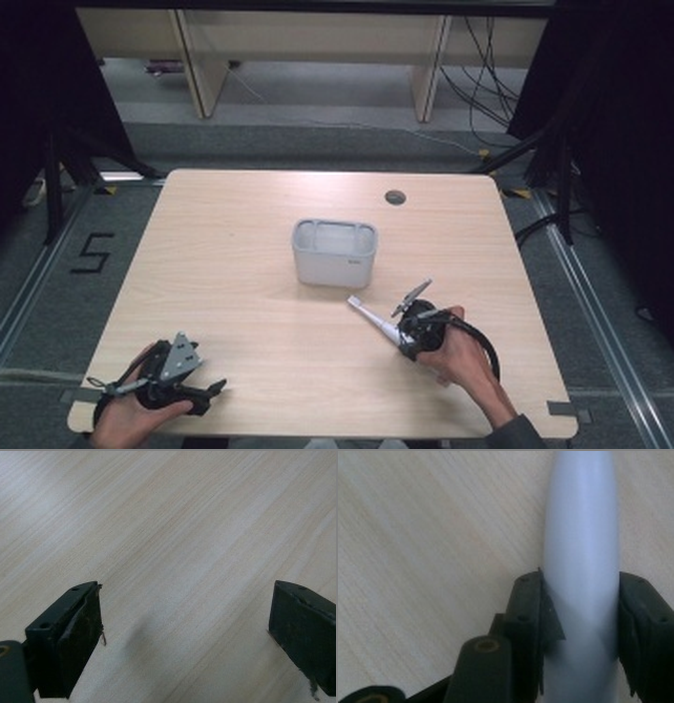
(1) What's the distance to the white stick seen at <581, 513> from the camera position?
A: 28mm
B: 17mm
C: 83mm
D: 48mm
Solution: C: 83mm
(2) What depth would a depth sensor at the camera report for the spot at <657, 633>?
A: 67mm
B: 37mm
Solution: A: 67mm
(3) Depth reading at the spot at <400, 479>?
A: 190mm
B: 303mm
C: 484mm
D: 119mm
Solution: D: 119mm
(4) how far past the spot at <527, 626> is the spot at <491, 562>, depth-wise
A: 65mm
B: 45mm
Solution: B: 45mm
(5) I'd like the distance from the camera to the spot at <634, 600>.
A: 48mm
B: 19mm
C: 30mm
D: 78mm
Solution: D: 78mm
